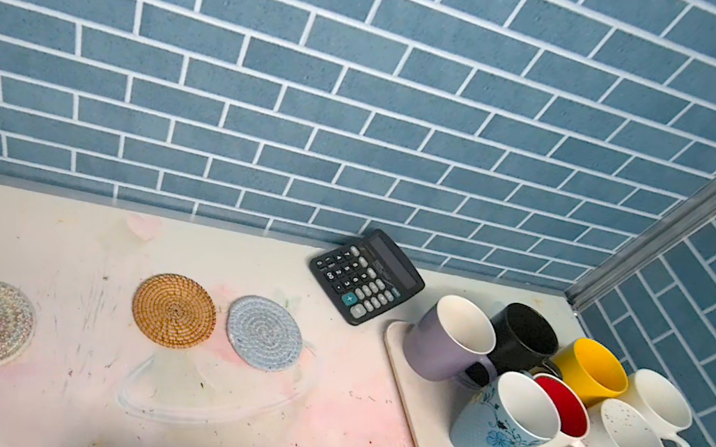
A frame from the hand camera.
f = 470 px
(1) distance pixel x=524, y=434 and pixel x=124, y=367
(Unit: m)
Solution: approx. 0.454 meters
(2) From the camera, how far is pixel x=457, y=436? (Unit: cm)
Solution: approx. 62.7 centimeters
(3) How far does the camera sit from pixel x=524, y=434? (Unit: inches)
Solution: approx. 22.2 inches
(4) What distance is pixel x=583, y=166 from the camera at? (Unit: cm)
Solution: approx. 84.6 centimeters
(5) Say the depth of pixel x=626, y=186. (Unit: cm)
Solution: approx. 89.7 centimeters
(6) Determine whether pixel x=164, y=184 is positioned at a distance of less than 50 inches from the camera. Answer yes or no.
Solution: yes
